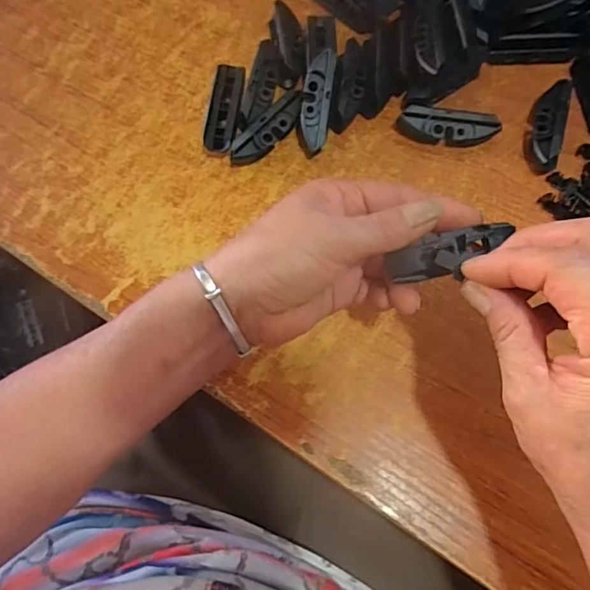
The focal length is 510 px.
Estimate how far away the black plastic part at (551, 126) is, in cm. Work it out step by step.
Edge pixels: (557, 81), (538, 174)
Physical span ≈ 6.9 cm
Apparent span = √((557 − 538)² + (174 − 81)²) = 95 px
Depth = focal length × physical span ÷ apparent span = 510 × 6.9 ÷ 95 = 37.0 cm
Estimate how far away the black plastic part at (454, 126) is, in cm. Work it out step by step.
Edge pixels: (396, 120), (499, 132)
Physical span ≈ 7.5 cm
Apparent span = √((499 − 396)² + (132 − 120)²) = 104 px
Depth = focal length × physical span ÷ apparent span = 510 × 7.5 ÷ 104 = 36.8 cm
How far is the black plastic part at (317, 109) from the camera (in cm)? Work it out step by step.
Edge pixels: (324, 49), (310, 157)
Physical span ≈ 7.9 cm
Apparent span = √((324 − 310)² + (157 − 49)²) = 109 px
Depth = focal length × physical span ÷ apparent span = 510 × 7.9 ÷ 109 = 37.0 cm
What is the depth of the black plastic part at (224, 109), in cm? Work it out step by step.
Edge pixels: (234, 66), (215, 154)
Physical span ≈ 6.6 cm
Apparent span = √((234 − 215)² + (154 − 66)²) = 90 px
Depth = focal length × physical span ÷ apparent span = 510 × 6.6 ÷ 90 = 37.4 cm
